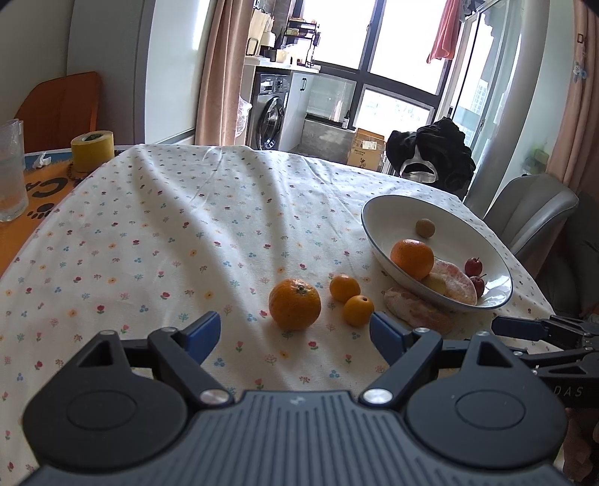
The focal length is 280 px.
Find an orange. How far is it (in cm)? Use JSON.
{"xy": [294, 303], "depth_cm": 19.5}
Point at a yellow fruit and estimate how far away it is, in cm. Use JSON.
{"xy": [344, 287], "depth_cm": 23.5}
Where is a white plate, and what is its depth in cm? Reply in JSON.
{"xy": [389, 218], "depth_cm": 34.6}
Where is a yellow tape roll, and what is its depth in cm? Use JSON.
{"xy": [92, 149], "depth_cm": 33.9}
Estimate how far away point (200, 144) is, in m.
1.129
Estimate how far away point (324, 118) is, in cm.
271.4
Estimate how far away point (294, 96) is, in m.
2.102
